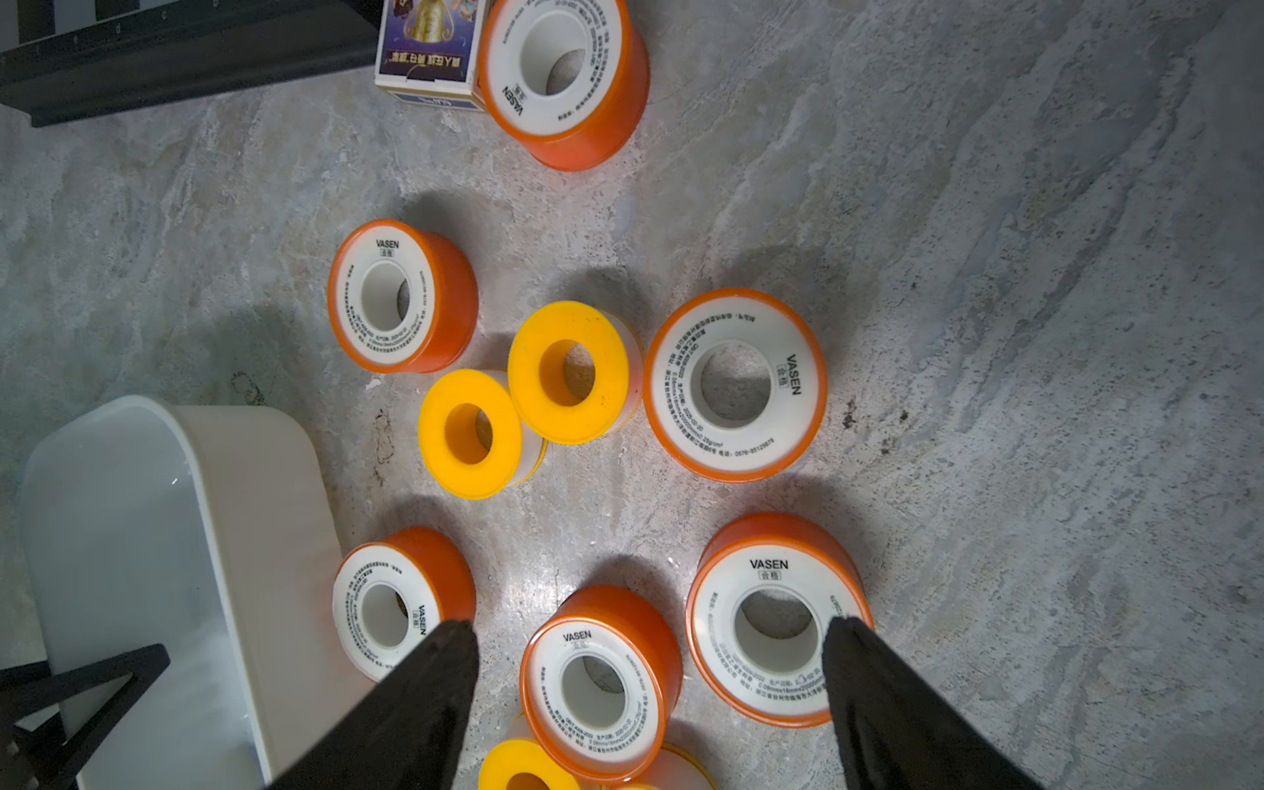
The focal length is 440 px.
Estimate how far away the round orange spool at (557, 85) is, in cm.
18.8
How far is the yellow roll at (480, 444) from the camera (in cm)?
19.6
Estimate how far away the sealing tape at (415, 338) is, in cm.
22.3
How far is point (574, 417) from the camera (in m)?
0.190
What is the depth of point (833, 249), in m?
0.177
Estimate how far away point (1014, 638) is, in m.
0.165
